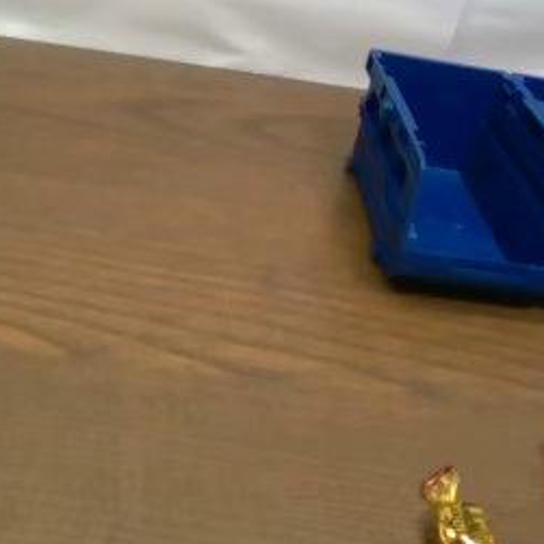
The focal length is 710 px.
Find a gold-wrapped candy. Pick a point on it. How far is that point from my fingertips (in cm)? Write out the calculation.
Where the fingertips would meet: at (201, 442), depth ≈ 9.6 cm
Gold-wrapped candy: at (458, 534), depth ≈ 26.0 cm
Forward = object depth - fingertip depth = 26.0 - 9.6 = 16.4 cm
Right of the fingertips ≈ 9.6 cm
Down from the fingertips ≈ 9.5 cm
Total distance = sqrt(forward^2 + right^2 + down^2) = sqrt(16.4^2 + 9.6^2 + 9.5^2) = 21.2 cm
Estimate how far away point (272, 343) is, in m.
0.346
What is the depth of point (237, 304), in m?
0.366
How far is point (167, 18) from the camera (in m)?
0.592
